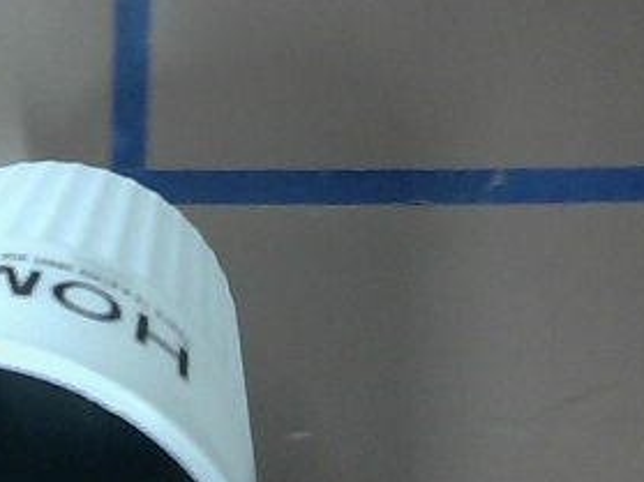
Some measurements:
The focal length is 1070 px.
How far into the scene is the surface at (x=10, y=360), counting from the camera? about 12.7 centimeters
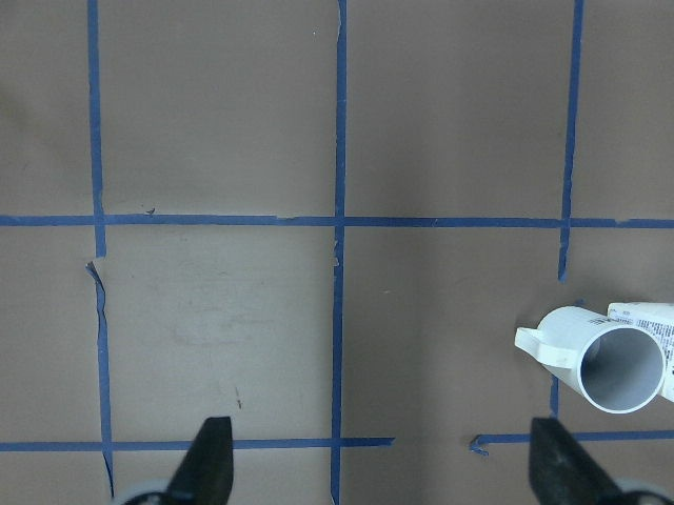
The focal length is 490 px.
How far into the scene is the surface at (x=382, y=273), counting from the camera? about 51.0 centimeters
